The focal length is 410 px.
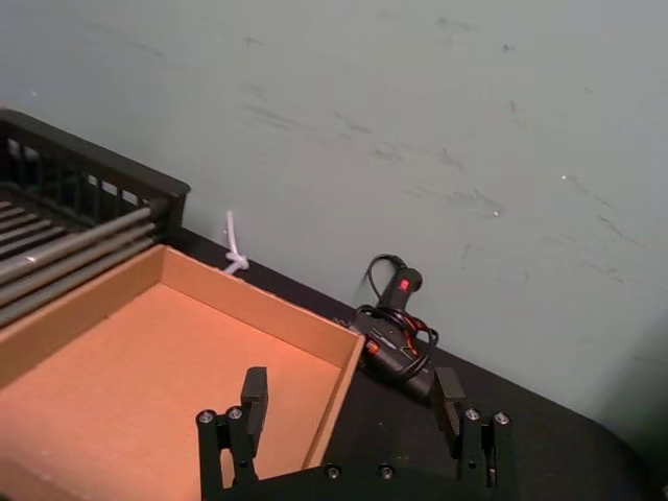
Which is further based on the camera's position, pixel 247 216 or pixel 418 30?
pixel 247 216

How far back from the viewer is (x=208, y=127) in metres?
0.440

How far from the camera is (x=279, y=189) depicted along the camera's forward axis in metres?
0.441

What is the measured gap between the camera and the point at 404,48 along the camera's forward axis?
357 millimetres

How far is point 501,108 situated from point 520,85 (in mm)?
22

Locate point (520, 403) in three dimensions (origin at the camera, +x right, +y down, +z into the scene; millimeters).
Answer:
(183, 146, 406)

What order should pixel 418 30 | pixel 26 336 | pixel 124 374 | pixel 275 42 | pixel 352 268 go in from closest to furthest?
pixel 26 336, pixel 124 374, pixel 418 30, pixel 275 42, pixel 352 268

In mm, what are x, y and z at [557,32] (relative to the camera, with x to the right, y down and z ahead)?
(175, -177, 322)

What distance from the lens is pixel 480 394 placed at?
1.306 ft

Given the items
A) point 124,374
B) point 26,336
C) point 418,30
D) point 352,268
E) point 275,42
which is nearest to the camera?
point 26,336

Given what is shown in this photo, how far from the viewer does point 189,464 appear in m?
0.250

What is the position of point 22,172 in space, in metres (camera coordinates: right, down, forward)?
(-0.316, -0.084, 0.409)

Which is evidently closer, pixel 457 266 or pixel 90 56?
pixel 457 266

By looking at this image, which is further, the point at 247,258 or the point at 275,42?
the point at 247,258

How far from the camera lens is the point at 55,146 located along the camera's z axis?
0.375m

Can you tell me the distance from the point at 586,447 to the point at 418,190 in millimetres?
287

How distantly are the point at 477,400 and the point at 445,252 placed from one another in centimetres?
14.6

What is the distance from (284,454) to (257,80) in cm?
33.7

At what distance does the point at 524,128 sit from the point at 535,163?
32 millimetres

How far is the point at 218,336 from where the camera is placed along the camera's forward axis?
354 mm

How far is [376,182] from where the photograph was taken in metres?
0.407

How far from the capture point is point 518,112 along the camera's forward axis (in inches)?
13.78

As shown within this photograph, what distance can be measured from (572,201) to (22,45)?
0.626m
